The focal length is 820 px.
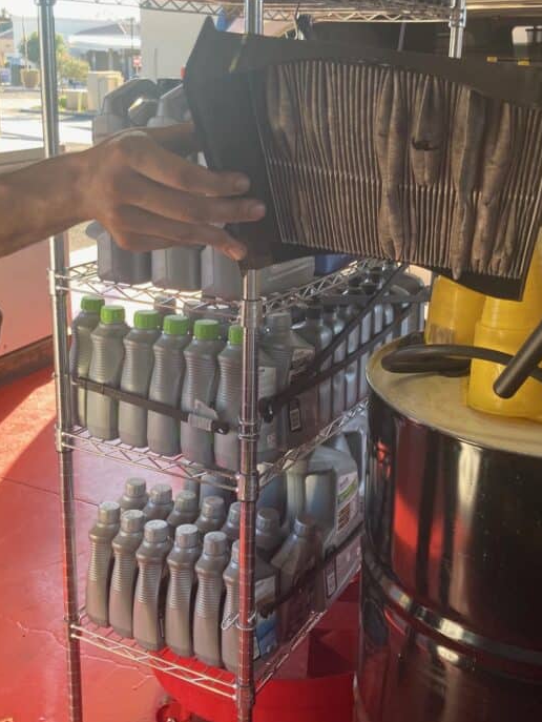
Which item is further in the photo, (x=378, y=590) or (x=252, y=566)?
(x=252, y=566)

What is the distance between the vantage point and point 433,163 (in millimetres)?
958

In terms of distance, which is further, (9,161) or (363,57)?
(9,161)

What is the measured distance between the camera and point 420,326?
2.35 meters

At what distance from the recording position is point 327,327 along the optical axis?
6.09ft

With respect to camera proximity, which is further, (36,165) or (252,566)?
(252,566)

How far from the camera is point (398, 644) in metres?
1.24

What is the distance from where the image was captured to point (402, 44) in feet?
12.8

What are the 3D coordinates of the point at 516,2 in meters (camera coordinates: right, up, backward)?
(1.16, 1.70, -3.78)

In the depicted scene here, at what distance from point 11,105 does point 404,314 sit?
12.6m

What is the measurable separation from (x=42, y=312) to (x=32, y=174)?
341 cm

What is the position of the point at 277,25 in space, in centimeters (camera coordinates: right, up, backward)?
(4, 199, -477)

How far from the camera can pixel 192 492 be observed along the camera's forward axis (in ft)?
6.37

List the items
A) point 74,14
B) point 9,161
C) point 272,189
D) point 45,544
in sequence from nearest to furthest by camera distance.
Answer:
point 272,189, point 74,14, point 45,544, point 9,161

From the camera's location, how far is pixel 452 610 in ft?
3.76

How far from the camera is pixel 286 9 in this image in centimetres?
213

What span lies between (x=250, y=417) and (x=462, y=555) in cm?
52

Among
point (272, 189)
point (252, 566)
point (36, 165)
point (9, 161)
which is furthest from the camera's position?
point (9, 161)

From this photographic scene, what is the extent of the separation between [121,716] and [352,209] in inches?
58.0

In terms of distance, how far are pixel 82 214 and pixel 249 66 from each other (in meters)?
0.28

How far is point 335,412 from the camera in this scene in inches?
73.5

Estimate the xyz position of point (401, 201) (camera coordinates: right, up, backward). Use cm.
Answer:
(16, 20, -102)

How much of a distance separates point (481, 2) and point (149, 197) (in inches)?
142
